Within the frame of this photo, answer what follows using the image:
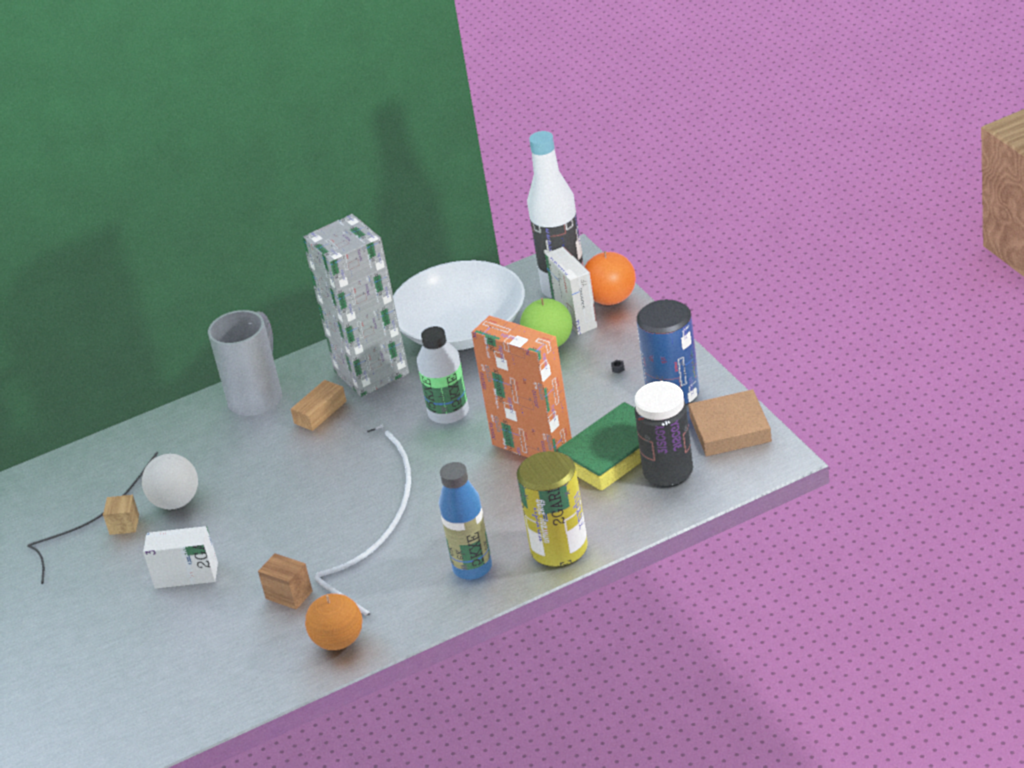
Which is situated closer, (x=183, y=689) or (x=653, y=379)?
(x=183, y=689)

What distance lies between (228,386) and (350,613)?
0.477 m

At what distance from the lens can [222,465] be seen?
2.810m

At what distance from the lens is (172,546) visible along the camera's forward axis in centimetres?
261.0

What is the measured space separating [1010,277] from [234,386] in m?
1.689

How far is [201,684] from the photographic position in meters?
2.510

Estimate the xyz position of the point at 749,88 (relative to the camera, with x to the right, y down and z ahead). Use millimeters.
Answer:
(482, -599, 4624)

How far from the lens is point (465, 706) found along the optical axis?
336.7 cm

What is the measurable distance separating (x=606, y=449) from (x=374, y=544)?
0.968ft

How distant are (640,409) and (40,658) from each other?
73.6 centimetres

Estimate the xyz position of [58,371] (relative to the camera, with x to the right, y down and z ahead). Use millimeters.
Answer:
(-648, -18, 3257)

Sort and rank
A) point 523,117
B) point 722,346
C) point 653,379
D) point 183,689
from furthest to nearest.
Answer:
point 523,117, point 722,346, point 653,379, point 183,689

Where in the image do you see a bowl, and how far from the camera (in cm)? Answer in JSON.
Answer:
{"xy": [457, 299], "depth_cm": 300.3}

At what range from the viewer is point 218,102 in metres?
3.154

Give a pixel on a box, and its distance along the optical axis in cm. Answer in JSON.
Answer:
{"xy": [571, 288], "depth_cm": 287.3}

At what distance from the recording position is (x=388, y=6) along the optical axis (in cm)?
320.1

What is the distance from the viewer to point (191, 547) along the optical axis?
260.7 cm

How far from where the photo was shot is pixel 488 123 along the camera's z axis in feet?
15.281
